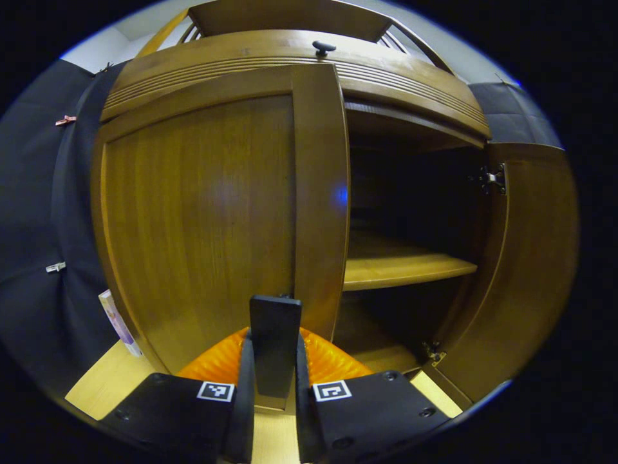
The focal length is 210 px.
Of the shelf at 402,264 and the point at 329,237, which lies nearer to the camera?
The point at 329,237
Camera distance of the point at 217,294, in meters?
0.157m
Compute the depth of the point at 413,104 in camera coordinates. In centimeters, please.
17.5cm
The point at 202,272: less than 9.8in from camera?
Yes
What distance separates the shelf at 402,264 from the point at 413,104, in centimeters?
24.0cm
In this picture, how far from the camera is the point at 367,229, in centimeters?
54.7cm
